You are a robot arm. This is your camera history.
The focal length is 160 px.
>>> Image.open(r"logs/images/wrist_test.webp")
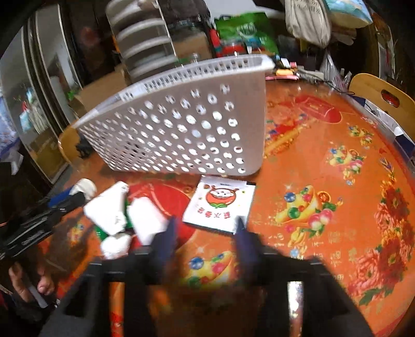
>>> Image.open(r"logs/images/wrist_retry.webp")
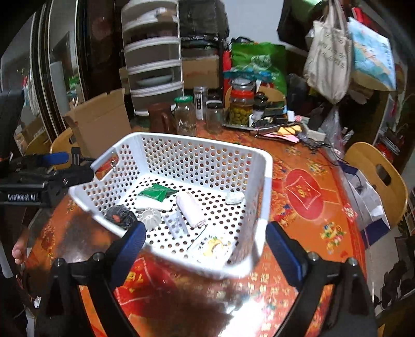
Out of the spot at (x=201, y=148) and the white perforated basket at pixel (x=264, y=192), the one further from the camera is the spot at (x=201, y=148).
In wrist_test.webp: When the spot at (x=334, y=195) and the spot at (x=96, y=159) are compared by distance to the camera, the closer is the spot at (x=334, y=195).
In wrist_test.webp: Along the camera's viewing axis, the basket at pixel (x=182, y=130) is 14.4 cm out.
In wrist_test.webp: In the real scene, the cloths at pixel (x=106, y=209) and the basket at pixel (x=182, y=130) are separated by 12.3 cm, point to point.
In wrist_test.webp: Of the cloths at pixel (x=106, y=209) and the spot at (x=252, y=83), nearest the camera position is the spot at (x=252, y=83).
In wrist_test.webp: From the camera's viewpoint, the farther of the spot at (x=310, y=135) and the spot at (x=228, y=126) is the spot at (x=310, y=135).
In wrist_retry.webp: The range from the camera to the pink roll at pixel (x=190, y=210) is 28.6 cm.
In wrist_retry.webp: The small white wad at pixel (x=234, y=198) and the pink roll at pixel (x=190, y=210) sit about 9.7 cm from each other.
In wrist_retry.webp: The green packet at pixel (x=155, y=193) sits 30.9 cm from the camera.
